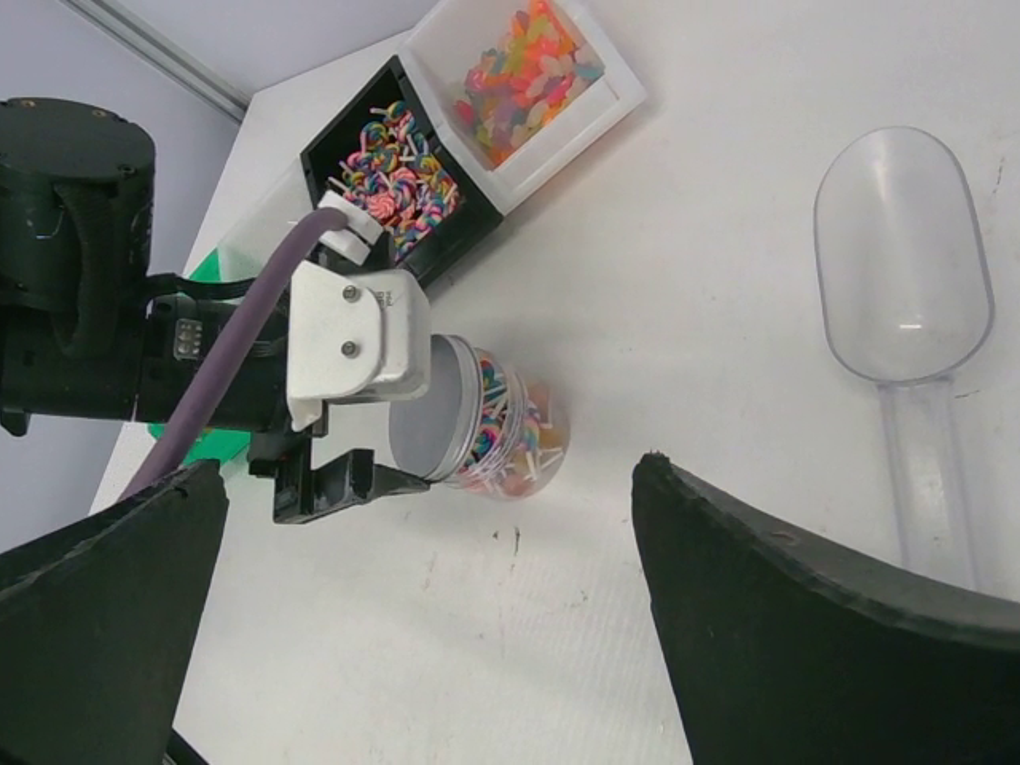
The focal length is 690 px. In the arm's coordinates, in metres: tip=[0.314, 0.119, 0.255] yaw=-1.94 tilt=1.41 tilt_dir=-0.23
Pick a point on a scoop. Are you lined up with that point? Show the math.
Scoop: pixel (906, 287)
Where the gripper would land if lowered straight down: (771, 611)
Gap right in the picture ≈ 0.091 m
Gap up in the picture ≈ 0.122 m
Picture right, in the arm's axes = (cos(yaw), sin(yaw)) = (cos(-1.94), sin(-1.94)) = (-0.361, -0.933)
Picture up, in the arm's axes = (-sin(yaw), cos(yaw)) = (0.933, -0.361)
Move = gap right * picture right + gap up * picture up = 0.091 * (-0.361, -0.933) + 0.122 * (0.933, -0.361) = (0.081, -0.129) m
Goal = tip + move = (0.314, 0.119) + (0.081, -0.129) = (0.395, -0.010) m
Distance to move = sqrt(0.081^2 + (-0.129)^2) = 0.152 m
Lined up (within 0.02 m)? 0.152 >= 0.02, so no
